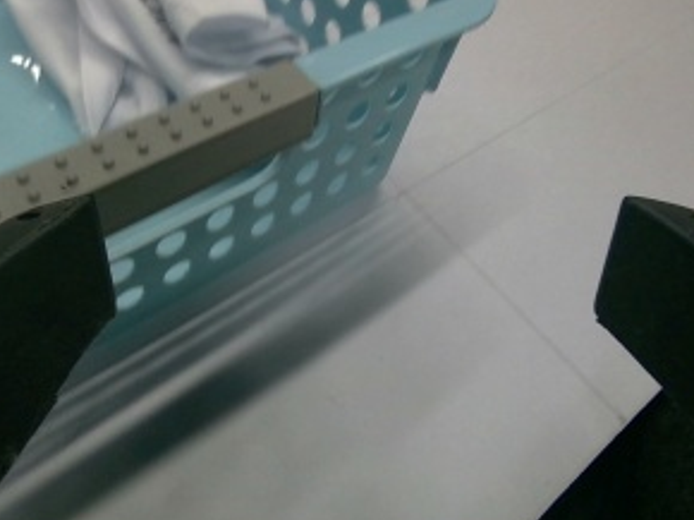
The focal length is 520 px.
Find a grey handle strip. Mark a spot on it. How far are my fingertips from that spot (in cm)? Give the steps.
Where the fingertips would meet: pixel (338, 241), depth ~ 10.8 cm
Grey handle strip: pixel (96, 166), depth ~ 8.9 cm
Forward = object depth - fingertip depth = 8.9 - 10.8 = -1.9 cm
Right of the fingertips ~ -4.2 cm
Down from the fingertips ~ -1.2 cm
Straight-line distance = sqrt(forward**2 + right**2 + down**2) = sqrt((-1.9)**2 + (-4.2)**2 + (-1.2)**2) = 4.8 cm
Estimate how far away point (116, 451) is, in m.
0.144
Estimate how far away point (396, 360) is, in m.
0.166
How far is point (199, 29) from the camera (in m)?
0.161
